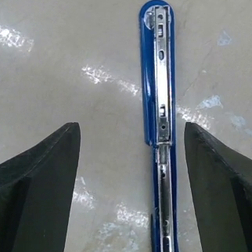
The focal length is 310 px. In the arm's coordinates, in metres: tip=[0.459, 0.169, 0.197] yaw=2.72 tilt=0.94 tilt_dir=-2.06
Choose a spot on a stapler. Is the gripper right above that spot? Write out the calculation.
Stapler: at (159, 95)
Going straight down, the gripper lands at: (118, 120)
Offset right in the image ≈ 0.040 m
Offset up in the image ≈ 0.024 m
Image right, in the arm's axes = (cos(yaw), sin(yaw)) = (cos(2.72), sin(2.72)) = (-0.912, 0.409)
Image up, in the arm's axes = (-sin(yaw), cos(yaw)) = (-0.409, -0.912)
Move = offset right * image right + offset up * image up = 0.040 * (-0.912, 0.409) + 0.024 * (-0.409, -0.912) = (-0.046, -0.006) m
Goal = tip + move = (0.459, 0.169) + (-0.046, -0.006) = (0.413, 0.163) m
Length of the move = sqrt((-0.046)^2 + (-0.006)^2) = 0.046 m
Lined up (within 0.02 m)? 0.046 >= 0.02, so no
